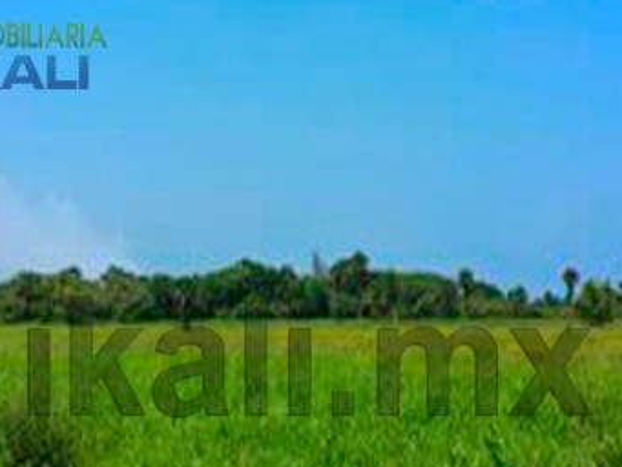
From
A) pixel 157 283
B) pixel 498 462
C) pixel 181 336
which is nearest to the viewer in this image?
pixel 498 462

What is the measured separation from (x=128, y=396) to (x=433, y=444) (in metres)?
6.21

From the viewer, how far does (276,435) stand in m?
13.8

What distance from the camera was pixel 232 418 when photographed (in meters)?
15.2

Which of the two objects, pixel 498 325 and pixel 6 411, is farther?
pixel 498 325

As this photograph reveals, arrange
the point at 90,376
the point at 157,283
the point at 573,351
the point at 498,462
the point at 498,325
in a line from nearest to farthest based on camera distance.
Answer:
the point at 498,462 → the point at 90,376 → the point at 573,351 → the point at 498,325 → the point at 157,283

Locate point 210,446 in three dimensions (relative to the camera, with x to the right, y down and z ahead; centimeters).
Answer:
(-100, 211, 1301)

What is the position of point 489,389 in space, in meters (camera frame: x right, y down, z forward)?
(2.47, 2.16, 18.22)

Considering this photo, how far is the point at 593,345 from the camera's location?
30288 mm

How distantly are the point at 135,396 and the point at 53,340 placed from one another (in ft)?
73.0

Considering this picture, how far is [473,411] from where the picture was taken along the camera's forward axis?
1571 centimetres

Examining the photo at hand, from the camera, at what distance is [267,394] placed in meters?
18.1

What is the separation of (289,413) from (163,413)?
5.02 feet

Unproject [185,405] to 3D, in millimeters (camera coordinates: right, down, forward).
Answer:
(-1623, 2223, 16904)

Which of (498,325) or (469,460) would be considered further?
(498,325)

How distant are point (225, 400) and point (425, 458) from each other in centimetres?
604

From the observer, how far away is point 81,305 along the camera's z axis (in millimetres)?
66301

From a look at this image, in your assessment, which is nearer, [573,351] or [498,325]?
[573,351]

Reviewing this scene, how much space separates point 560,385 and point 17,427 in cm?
794

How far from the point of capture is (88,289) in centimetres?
6981

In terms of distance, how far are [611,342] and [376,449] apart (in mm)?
20407

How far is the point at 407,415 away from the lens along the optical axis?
1537 cm

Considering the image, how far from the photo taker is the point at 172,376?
2058cm
